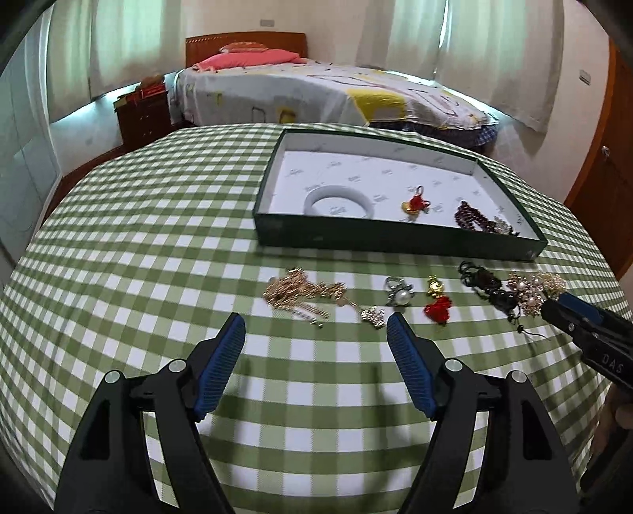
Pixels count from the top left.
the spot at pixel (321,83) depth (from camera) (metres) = 0.522
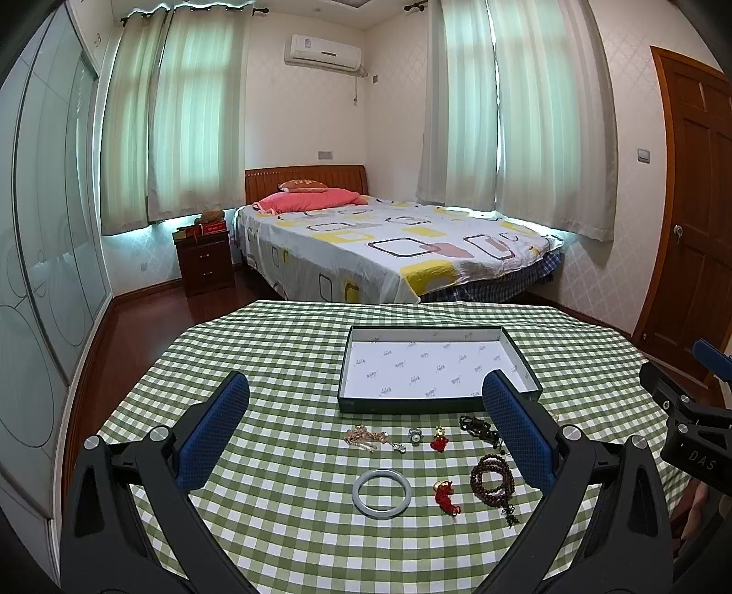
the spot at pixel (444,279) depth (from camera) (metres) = 0.867
